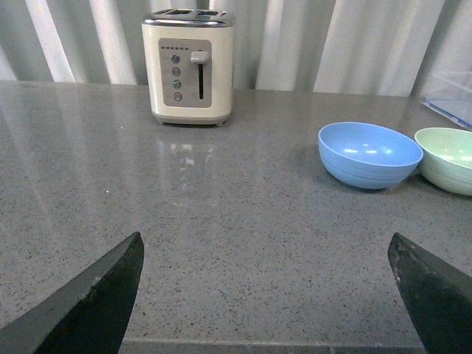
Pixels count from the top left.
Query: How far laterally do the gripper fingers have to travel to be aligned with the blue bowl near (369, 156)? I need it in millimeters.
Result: I'd say 193 mm to the right.
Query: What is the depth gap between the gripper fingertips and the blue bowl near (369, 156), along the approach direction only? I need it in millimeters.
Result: The blue bowl near (369, 156): 322 mm.
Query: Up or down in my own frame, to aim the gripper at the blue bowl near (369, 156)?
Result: In the tool frame, pointing straight at the blue bowl near (369, 156) requires the gripper to move down.
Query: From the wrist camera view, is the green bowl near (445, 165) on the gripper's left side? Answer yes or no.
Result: No.
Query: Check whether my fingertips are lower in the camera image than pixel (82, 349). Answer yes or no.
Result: No.
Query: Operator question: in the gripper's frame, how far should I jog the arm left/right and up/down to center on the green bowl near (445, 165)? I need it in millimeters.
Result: Go 256 mm to the right and 97 mm down.
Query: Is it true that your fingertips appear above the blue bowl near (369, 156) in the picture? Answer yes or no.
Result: No.
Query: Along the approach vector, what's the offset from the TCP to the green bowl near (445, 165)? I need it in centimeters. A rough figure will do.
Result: Looks like 25 cm.
